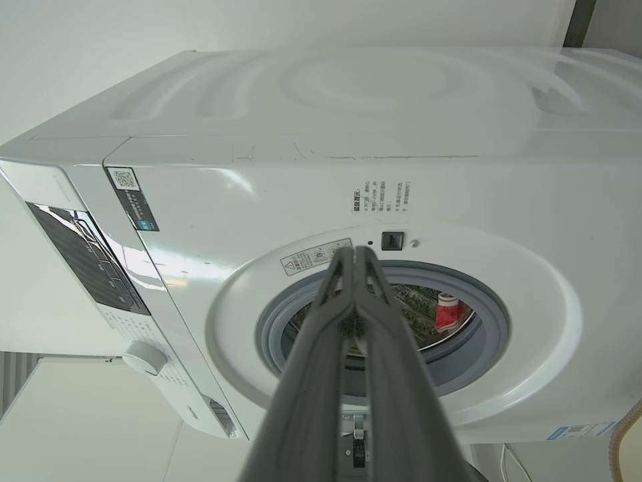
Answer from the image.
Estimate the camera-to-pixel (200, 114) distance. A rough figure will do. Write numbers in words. Thirty-six centimetres.
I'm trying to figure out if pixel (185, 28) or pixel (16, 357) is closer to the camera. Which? Pixel (185, 28).
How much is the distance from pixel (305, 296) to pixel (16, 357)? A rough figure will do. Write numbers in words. Two hundred two centimetres.
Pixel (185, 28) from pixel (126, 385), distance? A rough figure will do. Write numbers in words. One hundred forty-seven centimetres.
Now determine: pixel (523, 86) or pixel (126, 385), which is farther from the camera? Pixel (126, 385).
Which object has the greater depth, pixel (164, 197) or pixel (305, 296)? Pixel (305, 296).
